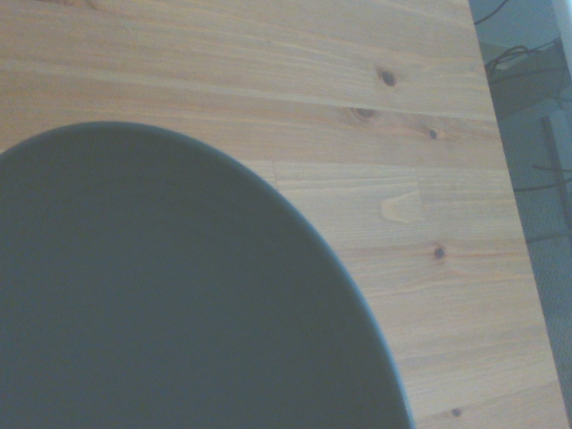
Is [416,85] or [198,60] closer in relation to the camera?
[198,60]

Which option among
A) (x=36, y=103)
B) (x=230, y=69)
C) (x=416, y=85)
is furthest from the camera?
(x=416, y=85)

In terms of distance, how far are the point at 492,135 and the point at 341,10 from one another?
0.187 m

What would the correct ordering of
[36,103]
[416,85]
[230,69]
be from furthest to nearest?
[416,85] > [230,69] > [36,103]

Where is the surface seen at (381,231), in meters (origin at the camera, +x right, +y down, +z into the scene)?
(0.072, 0.013, 0.438)

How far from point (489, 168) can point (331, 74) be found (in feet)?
0.582

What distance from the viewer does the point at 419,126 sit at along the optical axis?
498 millimetres

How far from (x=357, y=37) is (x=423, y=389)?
28.4 cm

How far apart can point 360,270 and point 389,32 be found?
226mm

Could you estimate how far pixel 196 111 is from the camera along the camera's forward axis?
38.2cm

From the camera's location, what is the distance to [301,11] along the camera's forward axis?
0.455m

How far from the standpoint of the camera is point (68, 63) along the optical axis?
1.126ft

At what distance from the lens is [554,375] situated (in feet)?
1.596

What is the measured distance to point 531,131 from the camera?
2.188 m

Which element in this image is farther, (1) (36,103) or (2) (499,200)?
(2) (499,200)

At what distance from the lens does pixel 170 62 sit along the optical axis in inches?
14.95

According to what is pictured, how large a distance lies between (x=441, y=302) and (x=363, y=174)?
0.114 m

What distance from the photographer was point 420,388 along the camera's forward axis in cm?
41.1

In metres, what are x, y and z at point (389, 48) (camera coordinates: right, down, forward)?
(0.090, -0.145, 0.508)

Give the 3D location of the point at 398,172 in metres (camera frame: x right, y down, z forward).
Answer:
(0.090, -0.033, 0.467)

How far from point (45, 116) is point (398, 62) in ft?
0.998

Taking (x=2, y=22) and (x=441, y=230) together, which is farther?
(x=441, y=230)

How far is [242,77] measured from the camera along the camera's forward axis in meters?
0.409
